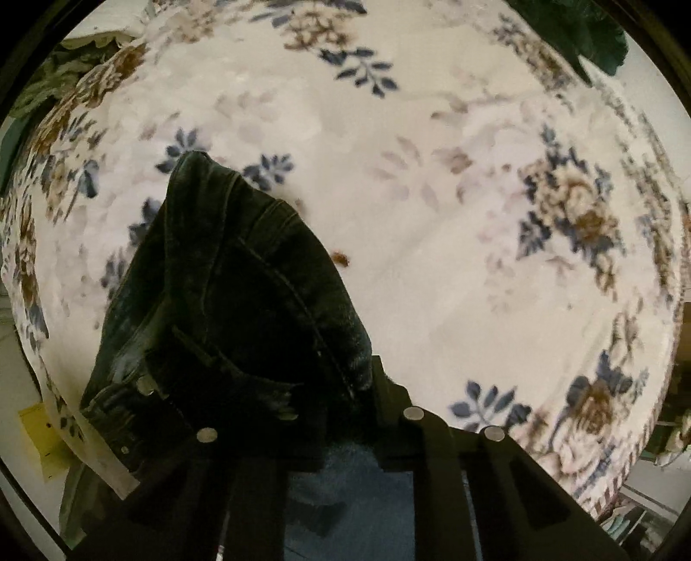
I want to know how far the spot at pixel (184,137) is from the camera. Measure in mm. ~224 millimetres
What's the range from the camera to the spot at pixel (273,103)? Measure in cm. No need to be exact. ~23 centimetres
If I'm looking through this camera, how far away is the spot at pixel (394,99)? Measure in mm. ~227 millimetres
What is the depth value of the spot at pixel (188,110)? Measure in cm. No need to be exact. ~22 centimetres
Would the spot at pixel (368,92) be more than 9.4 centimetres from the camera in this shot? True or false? True
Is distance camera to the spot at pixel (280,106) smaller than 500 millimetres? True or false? True
